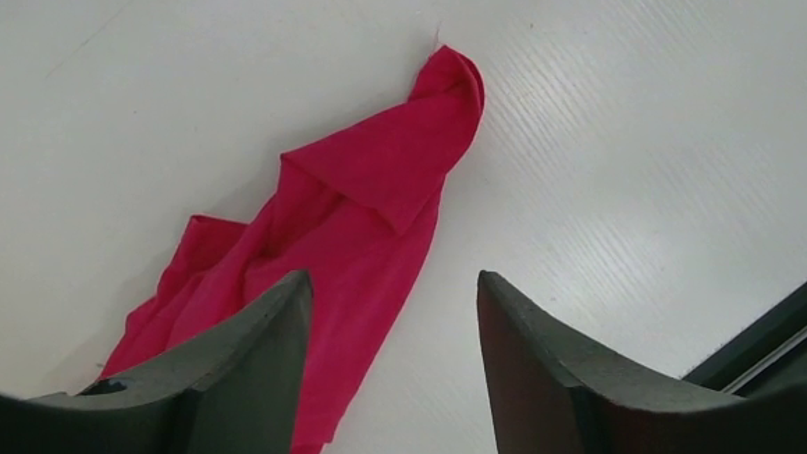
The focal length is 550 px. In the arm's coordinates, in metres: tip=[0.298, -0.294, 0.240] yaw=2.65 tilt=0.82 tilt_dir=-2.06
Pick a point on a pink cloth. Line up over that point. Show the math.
Pink cloth: at (349, 216)
Going straight down, the gripper lands at: (398, 224)
Error right in the picture ≈ -0.031 m
Error up in the picture ≈ 0.005 m
Picture right, in the arm's axes = (cos(yaw), sin(yaw)) = (cos(2.65), sin(2.65)) = (-0.882, 0.472)
Picture up, in the arm's axes = (-sin(yaw), cos(yaw)) = (-0.472, -0.882)
Move = error right × picture right + error up × picture up = -0.031 × (-0.882, 0.472) + 0.005 × (-0.472, -0.882) = (0.025, -0.019) m
Goal = tip + move = (0.298, -0.294) + (0.025, -0.019) = (0.323, -0.313) m
Distance to move = √(0.025² + (-0.019)²) = 0.031 m
Lined up before moving (within 0.02 m)? 0.031 ≥ 0.02, so no
